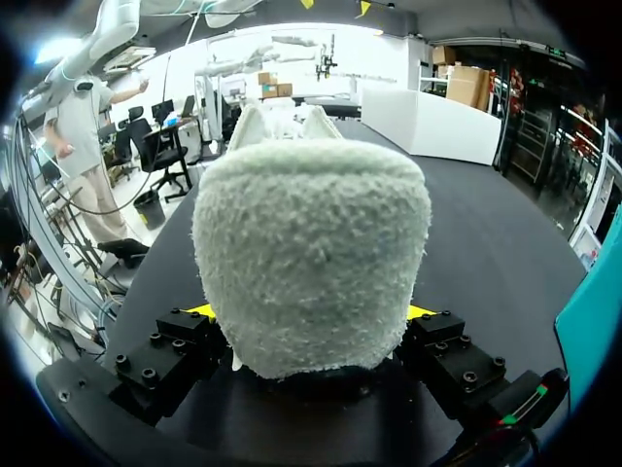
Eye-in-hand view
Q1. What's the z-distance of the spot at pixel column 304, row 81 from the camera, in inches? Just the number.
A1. 127.9

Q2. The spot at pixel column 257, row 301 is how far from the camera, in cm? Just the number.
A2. 5.2

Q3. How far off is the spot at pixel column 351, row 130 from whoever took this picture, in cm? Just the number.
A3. 54.0

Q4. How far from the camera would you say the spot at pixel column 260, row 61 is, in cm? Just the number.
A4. 117.9

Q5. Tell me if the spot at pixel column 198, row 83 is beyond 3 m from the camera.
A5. No

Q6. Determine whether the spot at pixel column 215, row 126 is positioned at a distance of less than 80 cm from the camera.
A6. No

